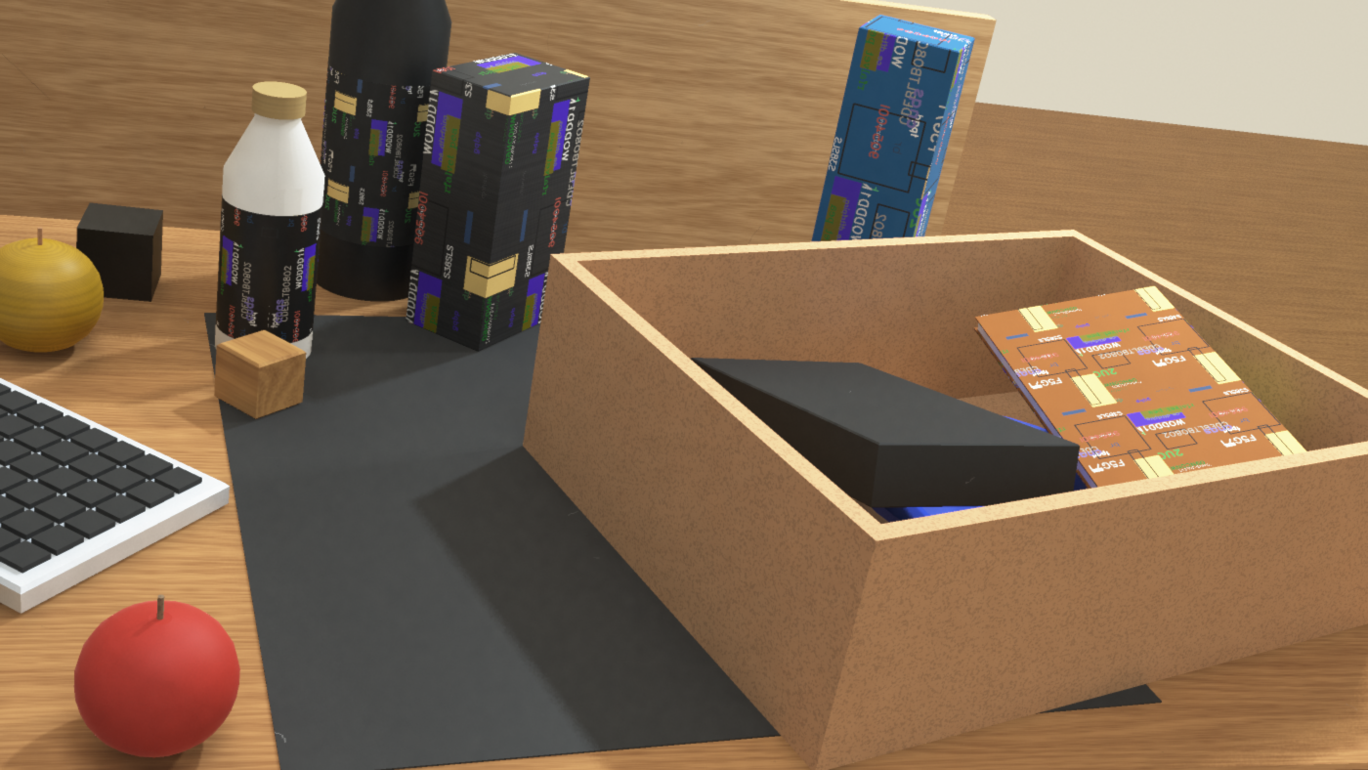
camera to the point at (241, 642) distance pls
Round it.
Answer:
about 27in
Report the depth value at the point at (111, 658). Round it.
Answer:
about 23in
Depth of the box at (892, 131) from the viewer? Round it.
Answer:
about 44in
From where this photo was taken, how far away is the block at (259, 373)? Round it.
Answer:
about 34in
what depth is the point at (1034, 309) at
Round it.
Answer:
about 37in
